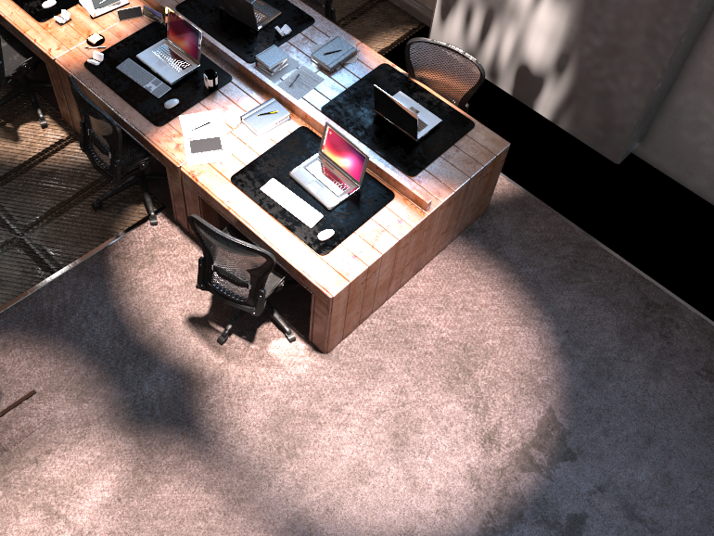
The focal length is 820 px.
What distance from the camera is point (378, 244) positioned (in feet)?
16.5

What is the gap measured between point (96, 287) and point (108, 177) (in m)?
0.75

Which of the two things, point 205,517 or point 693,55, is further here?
point 693,55

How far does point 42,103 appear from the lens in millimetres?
6430

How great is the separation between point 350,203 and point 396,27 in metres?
2.71

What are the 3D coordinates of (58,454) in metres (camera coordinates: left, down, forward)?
(1.79, 1.12, 4.89)

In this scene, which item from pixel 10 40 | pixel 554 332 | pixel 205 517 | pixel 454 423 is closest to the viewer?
pixel 205 517

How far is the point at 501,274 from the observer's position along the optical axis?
587cm

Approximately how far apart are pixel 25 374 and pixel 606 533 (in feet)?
12.1

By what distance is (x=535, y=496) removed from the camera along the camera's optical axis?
5016mm

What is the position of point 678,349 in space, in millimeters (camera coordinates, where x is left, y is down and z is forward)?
(-2149, 541, 5655)

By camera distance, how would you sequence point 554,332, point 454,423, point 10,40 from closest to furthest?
point 454,423 → point 554,332 → point 10,40

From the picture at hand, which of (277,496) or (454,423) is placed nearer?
(277,496)

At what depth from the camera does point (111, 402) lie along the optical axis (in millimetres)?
5105

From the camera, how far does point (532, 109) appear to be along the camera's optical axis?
22.3 ft

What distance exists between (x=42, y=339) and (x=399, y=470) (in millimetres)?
2447

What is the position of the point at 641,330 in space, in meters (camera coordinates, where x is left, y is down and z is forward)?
(-1.93, 0.42, 5.71)

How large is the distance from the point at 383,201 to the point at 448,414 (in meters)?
1.41

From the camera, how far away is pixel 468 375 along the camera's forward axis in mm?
5416

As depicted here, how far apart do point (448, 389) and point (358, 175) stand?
4.87 feet

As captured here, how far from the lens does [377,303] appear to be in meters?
5.55

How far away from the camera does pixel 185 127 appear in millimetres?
5423

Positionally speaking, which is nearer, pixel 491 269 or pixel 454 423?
pixel 454 423
